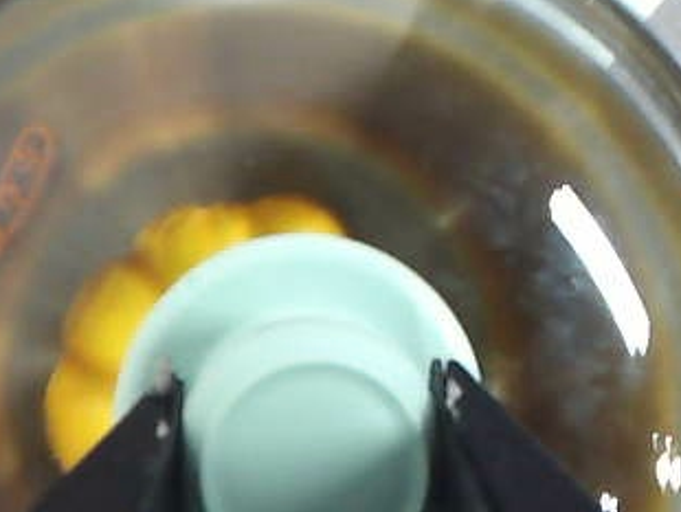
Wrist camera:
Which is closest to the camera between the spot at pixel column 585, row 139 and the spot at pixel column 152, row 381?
The spot at pixel column 152, row 381.

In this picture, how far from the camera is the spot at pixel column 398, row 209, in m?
Approx. 0.162 m.

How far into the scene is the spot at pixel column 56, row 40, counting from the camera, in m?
Approx. 0.148 m.

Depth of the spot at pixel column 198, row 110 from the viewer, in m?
Approx. 0.154 m.

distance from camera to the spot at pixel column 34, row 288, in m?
Approx. 0.152 m.

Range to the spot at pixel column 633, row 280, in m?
Approx. 0.160 m.

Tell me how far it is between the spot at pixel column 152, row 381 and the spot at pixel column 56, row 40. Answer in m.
Approx. 0.058 m.

